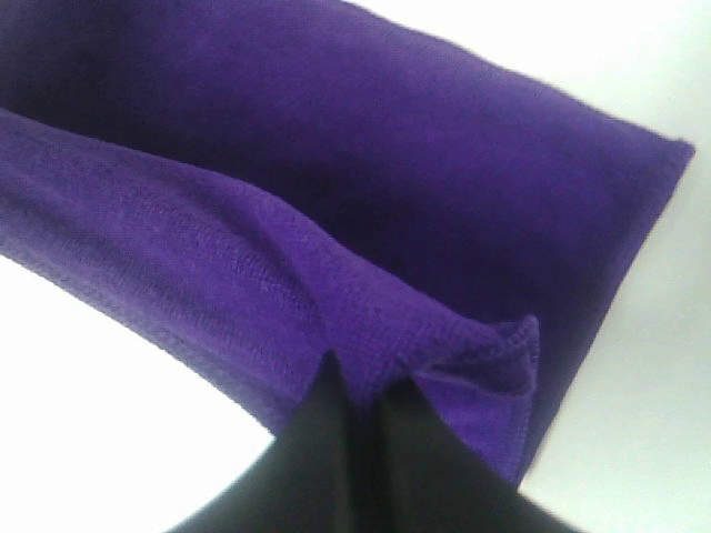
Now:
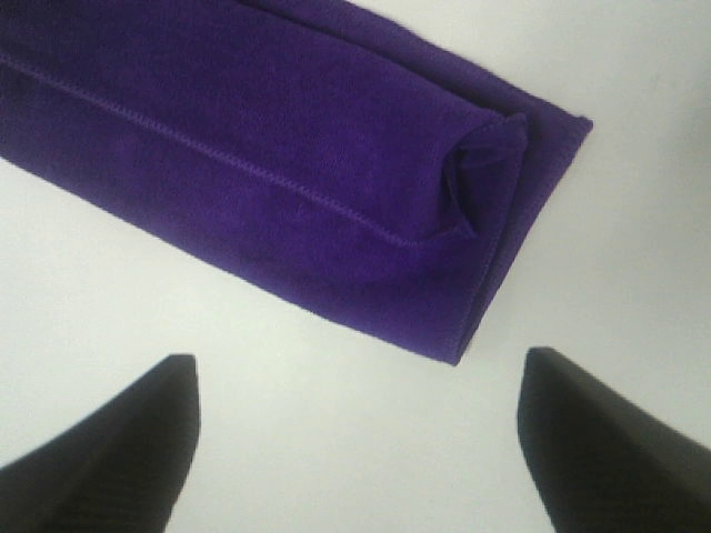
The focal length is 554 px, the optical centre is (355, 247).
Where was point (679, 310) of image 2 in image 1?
out of view
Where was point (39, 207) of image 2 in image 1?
[29, 280]
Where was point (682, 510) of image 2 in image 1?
on the gripper
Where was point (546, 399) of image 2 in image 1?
on the gripper
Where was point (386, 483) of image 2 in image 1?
out of view
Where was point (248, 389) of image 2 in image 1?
hidden
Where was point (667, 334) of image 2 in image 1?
out of view
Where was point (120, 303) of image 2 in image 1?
[114, 388]
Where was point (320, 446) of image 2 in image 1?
out of view
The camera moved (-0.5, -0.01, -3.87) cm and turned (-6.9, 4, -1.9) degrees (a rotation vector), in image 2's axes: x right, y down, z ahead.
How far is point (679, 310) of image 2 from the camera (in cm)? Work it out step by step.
Same point in image 1: out of view, so can't triangulate
Depth by eye ≈ 21.4 cm
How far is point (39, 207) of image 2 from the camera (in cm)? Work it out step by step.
Same point in image 1: (29, 280)
Lens distortion: small
Corrected for the turn = (29, 280) rotated by (6.9, -4, 1.9) degrees = (-26, 201)
Parallax in x = -26 - 39 = -65 px
Pixels from centre = -26 - 355 = -381 px
Depth = (focal length · move right - pixels from centre · move ahead) / parallax = (554 · (-0.5) - (-381) · (-3.87)) / (-65) = (-277 - 1474.47) / (-65) = -1751.47 / (-65) = 26.9 cm
